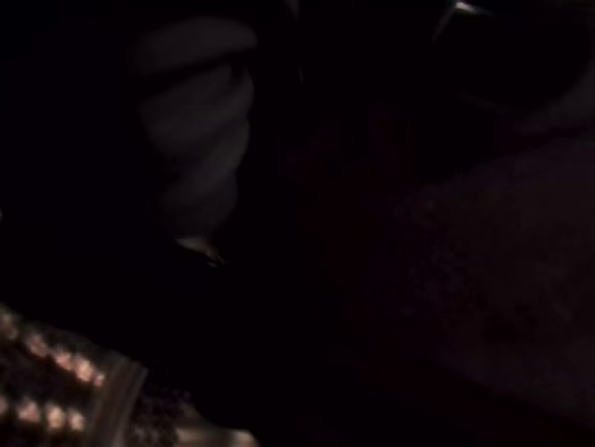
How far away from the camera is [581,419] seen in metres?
0.076

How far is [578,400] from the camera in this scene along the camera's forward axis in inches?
3.07

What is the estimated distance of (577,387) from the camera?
0.079m

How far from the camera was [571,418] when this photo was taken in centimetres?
7.6
